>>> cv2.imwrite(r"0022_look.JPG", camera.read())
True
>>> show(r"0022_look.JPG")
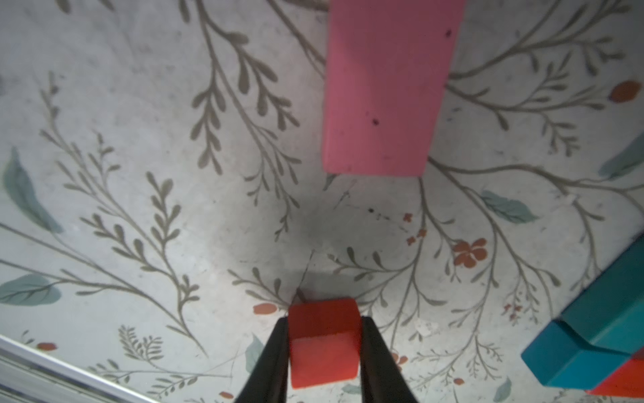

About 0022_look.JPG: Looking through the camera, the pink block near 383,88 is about 2.1 inches away.
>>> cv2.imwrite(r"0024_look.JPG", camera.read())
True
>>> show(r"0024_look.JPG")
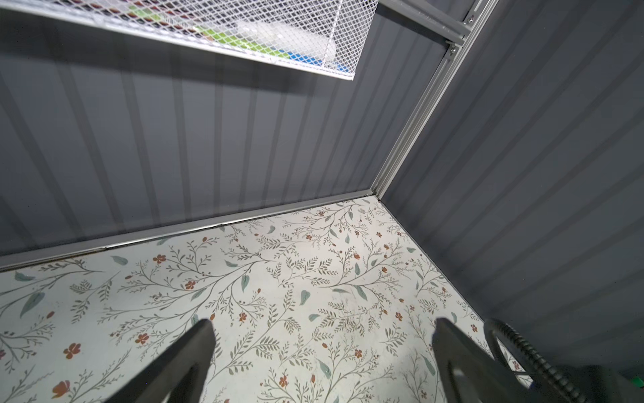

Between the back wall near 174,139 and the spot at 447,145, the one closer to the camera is the back wall near 174,139.
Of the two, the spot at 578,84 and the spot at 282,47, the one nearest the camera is the spot at 282,47.
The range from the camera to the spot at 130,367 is 11.9 inches.
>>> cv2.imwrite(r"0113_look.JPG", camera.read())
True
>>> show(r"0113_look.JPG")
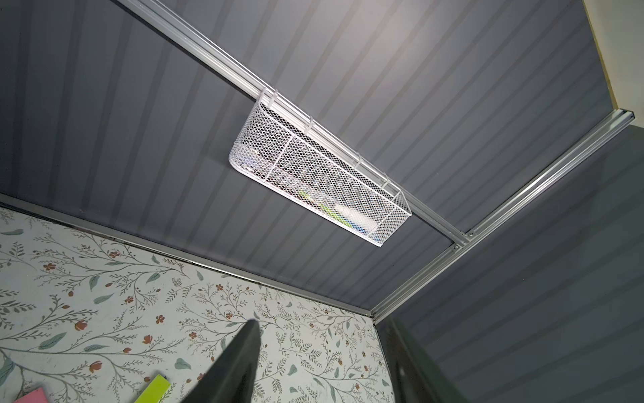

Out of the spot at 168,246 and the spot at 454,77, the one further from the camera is the spot at 168,246.
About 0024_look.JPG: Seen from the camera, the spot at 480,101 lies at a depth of 21.2 inches.
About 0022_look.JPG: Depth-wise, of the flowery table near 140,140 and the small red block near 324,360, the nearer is the flowery table.
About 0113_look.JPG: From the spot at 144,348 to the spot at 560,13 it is 39.7 inches.
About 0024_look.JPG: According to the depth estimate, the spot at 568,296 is 18.1 inches from the camera.
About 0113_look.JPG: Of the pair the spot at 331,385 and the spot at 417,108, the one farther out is the spot at 331,385.
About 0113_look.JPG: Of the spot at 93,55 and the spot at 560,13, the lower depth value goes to the spot at 93,55.
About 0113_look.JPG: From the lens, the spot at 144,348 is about 16.8 inches away.
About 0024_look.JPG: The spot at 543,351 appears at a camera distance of 19.9 inches.
